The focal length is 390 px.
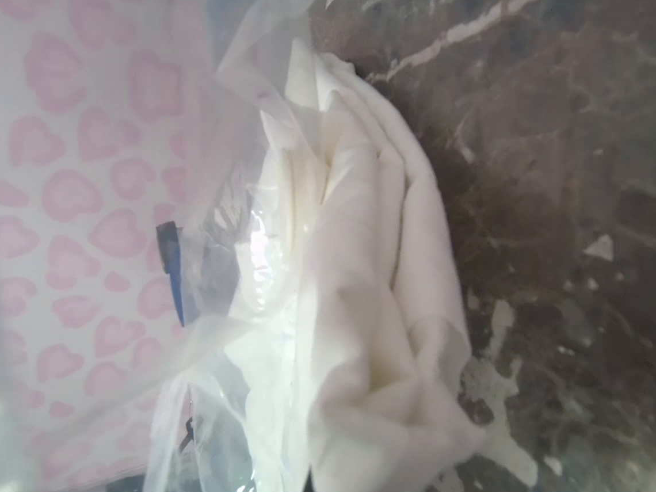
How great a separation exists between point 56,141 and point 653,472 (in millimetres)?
651

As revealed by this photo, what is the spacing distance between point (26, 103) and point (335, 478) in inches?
24.29

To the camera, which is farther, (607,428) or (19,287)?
(19,287)

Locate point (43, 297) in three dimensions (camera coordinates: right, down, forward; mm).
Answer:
(-418, 71, 583)

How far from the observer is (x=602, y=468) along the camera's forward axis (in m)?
0.101

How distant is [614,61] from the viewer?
0.095 metres

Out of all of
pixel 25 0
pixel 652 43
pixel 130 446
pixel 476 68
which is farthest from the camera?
pixel 130 446

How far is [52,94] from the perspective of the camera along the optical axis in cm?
51.3

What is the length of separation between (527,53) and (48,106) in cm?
59.5

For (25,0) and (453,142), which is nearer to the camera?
(453,142)

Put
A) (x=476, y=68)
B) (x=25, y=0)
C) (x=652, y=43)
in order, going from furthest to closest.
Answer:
(x=25, y=0), (x=476, y=68), (x=652, y=43)

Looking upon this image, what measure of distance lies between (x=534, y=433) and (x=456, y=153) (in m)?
0.091

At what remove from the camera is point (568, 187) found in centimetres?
10.6

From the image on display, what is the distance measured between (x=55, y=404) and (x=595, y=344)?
770 mm

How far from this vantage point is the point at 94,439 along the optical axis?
2.202 feet

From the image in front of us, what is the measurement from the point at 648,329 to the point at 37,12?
0.646 meters

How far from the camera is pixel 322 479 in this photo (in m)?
0.072

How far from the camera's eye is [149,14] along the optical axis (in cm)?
53.0

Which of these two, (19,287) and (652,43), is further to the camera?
(19,287)

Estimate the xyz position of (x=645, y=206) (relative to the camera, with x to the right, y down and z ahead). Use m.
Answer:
(0.076, -0.009, 0.090)

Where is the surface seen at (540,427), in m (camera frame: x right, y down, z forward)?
(0.065, 0.052, 0.117)

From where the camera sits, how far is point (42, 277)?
576mm

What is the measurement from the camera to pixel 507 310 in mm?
125
